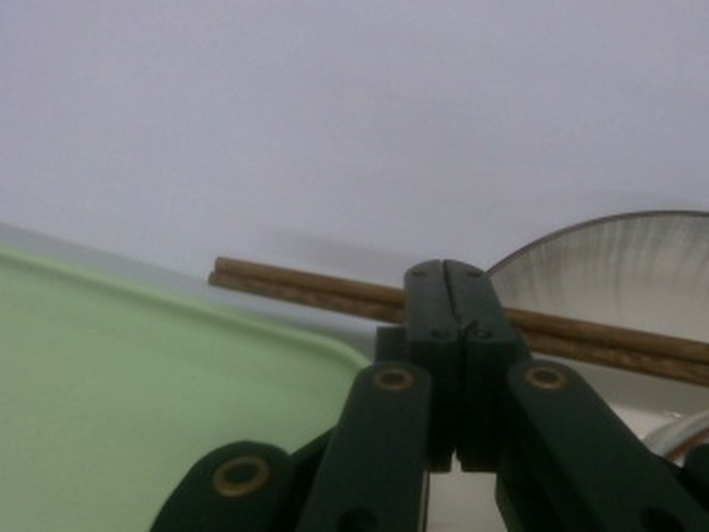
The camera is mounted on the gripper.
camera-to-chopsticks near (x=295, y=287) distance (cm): 15.8
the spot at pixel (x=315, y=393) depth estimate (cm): 16.6
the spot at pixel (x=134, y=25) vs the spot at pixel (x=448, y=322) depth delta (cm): 13.3
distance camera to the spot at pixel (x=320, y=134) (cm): 18.6
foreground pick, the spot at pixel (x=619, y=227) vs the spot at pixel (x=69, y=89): spot at pixel (x=619, y=227)
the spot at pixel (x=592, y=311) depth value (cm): 14.4
